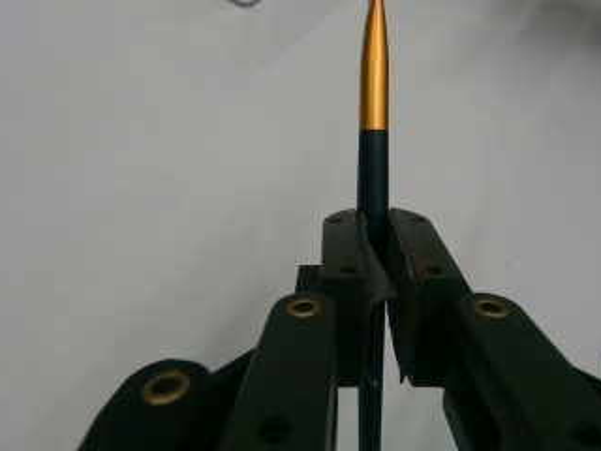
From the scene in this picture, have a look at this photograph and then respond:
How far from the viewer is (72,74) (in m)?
0.251

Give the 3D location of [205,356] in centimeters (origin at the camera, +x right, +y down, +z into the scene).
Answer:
(-3.8, 5.3, 16.9)

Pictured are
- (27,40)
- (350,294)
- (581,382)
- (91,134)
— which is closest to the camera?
(581,382)

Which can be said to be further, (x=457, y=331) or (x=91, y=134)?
(x=91, y=134)

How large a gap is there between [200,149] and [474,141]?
159 mm

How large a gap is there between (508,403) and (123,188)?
0.657ft

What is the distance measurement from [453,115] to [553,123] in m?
0.066

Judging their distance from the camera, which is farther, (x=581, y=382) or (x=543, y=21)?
(x=543, y=21)

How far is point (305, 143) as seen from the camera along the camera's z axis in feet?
0.754

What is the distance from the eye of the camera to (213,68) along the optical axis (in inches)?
10.17

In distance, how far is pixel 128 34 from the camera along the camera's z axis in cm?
27.1

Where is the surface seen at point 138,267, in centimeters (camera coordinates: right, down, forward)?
(-7.2, 1.9, 18.8)

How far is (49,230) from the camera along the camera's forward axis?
19.7 cm

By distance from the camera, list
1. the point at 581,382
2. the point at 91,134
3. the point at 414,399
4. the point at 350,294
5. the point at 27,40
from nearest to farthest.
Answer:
the point at 581,382
the point at 350,294
the point at 414,399
the point at 91,134
the point at 27,40

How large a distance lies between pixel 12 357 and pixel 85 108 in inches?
5.39

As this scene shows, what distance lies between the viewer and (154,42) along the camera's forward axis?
269 mm

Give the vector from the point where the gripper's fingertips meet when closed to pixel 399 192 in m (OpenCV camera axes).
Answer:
(0.034, -0.025, 0.103)

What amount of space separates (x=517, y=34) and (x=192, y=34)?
23.6 centimetres

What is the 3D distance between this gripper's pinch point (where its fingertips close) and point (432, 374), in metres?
0.042

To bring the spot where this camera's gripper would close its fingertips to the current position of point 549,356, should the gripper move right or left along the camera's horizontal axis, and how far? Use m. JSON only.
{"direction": "right", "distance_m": 0.018}

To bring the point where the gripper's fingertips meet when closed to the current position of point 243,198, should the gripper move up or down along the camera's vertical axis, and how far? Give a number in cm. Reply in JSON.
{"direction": "up", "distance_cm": 2.1}

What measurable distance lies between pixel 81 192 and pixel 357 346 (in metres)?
0.180

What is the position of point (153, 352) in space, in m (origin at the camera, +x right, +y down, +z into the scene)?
(-0.059, 0.051, 0.170)

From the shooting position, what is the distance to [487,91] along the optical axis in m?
0.260

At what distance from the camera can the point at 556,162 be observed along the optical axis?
23.1cm

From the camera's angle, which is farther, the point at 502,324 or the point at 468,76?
the point at 468,76

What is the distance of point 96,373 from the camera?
16.5cm
